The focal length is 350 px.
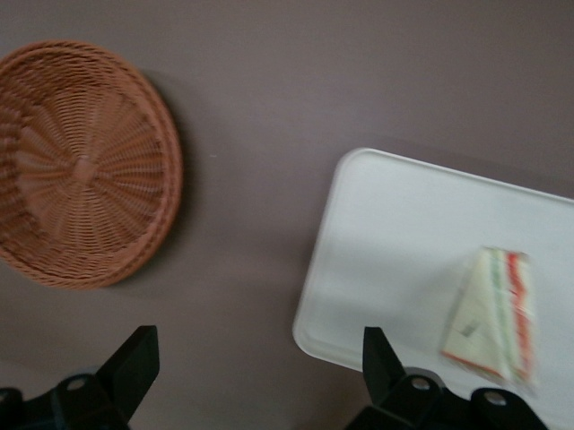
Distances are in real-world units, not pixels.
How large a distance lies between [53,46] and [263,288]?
0.371 meters

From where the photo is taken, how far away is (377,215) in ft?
1.342

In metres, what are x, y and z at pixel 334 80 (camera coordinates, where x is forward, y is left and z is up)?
(0.401, -0.051, 0.161)

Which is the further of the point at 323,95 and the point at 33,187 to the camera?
the point at 33,187

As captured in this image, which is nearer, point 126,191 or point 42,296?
point 126,191

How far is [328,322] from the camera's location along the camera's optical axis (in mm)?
433

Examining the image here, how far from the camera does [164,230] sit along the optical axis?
0.397m

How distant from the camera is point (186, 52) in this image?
1.383 ft

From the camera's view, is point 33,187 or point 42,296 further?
point 42,296

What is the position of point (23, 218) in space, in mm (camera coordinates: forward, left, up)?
(462, 355, 2)

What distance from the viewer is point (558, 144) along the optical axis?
0.373 m

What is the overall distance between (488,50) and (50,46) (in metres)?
0.486

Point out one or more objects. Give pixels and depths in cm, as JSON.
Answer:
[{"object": "sandwich", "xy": [494, 314], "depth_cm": 40.2}]

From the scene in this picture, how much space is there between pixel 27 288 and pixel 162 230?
0.268 meters

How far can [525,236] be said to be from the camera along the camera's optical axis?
0.387 meters

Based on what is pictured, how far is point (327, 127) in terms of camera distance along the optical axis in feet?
1.338

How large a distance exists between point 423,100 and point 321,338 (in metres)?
0.308

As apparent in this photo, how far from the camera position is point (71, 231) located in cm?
45.8
